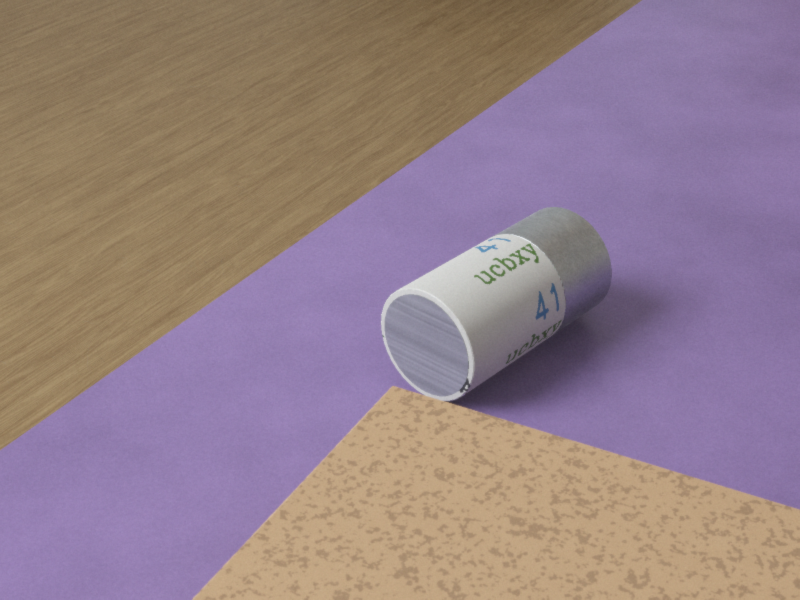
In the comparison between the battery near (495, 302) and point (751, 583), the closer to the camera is point (751, 583).
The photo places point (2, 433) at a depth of 141 centimetres.
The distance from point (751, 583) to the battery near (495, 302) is 9 centimetres.
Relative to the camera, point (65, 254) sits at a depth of 176 centimetres.
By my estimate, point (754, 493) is 25 centimetres from the camera.
